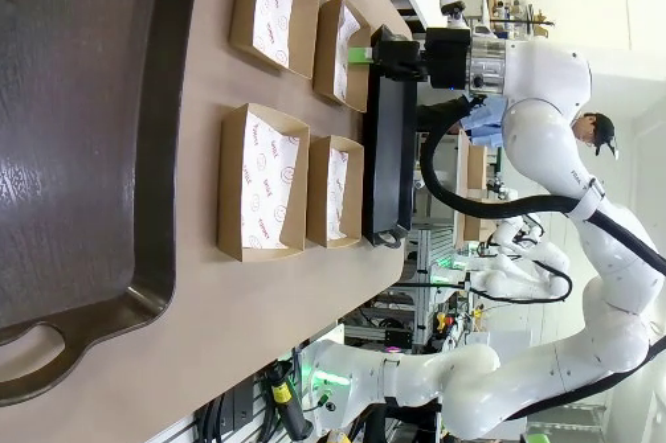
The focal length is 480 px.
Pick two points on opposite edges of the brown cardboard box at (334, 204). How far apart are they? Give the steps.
Actual size ≈ 15.6 cm
Endpoints: (333, 248), (337, 137)
Size in the image = √((337 − 333)² + (248 − 137)²) = 111 px
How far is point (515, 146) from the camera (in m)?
0.609
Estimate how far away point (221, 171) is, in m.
0.407
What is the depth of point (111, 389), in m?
0.295
